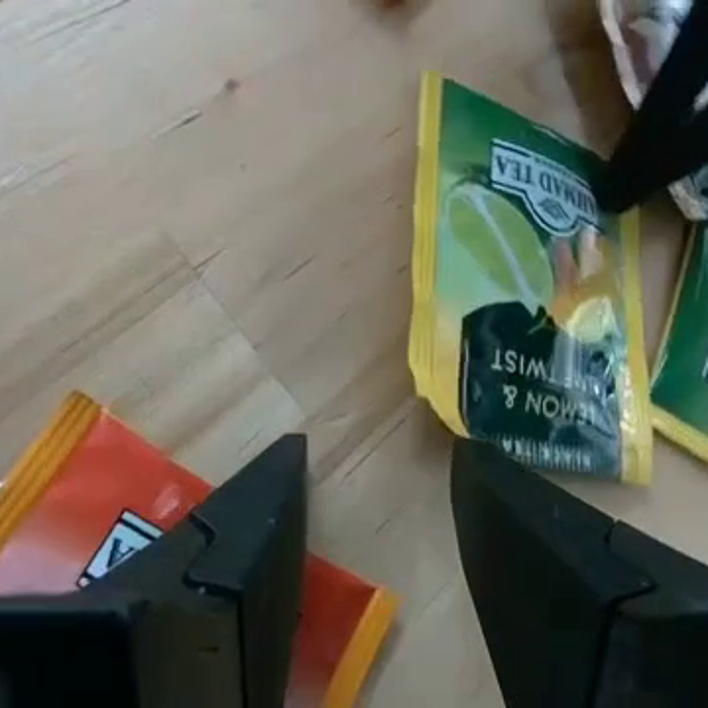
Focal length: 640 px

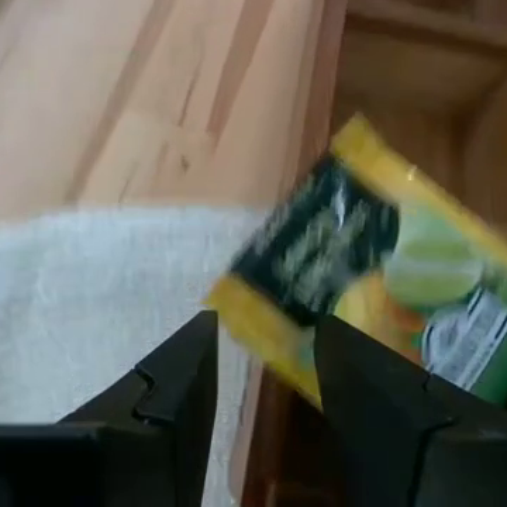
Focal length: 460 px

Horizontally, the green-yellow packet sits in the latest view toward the right.
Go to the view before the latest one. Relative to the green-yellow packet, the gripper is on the left.
